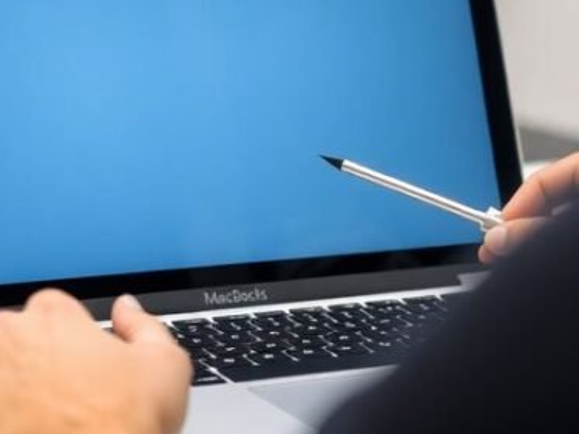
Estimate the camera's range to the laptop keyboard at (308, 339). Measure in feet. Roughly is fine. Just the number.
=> 4
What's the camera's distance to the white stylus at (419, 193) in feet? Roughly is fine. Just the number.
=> 4
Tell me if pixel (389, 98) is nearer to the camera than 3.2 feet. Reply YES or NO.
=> NO.
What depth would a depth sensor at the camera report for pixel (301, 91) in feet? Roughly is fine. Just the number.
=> 4
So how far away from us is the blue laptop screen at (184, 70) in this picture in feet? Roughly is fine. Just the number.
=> 4
